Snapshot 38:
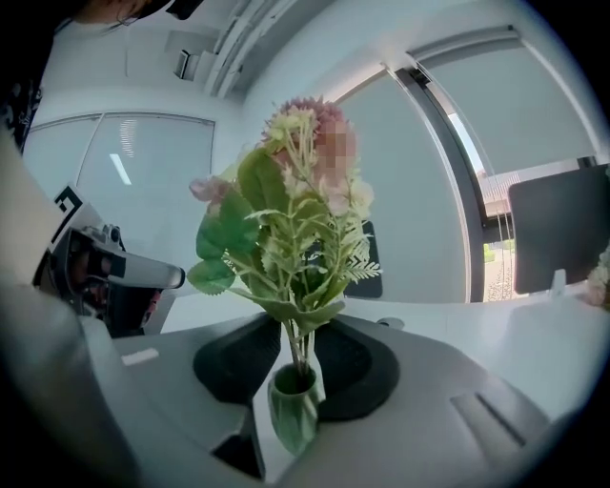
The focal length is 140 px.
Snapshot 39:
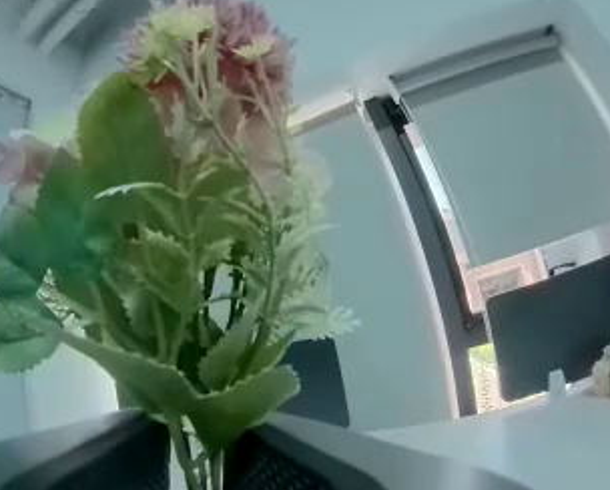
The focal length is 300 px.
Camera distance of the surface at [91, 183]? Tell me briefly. I'd estimate 7.0 centimetres.
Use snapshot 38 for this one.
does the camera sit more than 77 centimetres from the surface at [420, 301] no
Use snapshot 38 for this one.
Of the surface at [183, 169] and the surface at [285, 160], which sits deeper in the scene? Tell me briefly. The surface at [183, 169] is further.
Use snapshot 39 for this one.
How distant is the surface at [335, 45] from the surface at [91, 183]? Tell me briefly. Straight line: 106.3 centimetres.
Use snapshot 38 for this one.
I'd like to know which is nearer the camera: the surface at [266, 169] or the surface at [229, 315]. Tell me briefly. The nearer one is the surface at [266, 169].
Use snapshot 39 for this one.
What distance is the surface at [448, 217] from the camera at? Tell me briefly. 96.8 centimetres or so.
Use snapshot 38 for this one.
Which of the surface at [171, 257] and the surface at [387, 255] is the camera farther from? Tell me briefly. The surface at [171, 257] is the more distant one.
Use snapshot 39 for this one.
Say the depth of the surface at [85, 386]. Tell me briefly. 92.6 centimetres or so.
